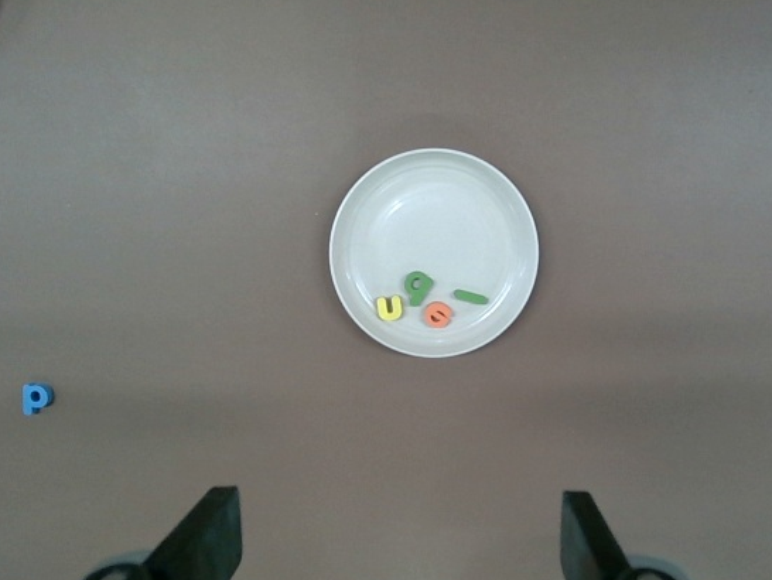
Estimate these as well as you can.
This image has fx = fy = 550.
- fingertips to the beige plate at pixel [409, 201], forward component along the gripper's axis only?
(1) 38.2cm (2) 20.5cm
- (1)
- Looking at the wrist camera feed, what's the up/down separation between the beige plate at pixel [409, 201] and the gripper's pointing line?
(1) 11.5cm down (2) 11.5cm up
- (2)
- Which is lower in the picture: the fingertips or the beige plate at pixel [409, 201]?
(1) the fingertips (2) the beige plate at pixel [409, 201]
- (1)
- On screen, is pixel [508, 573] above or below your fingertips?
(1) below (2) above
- (1)
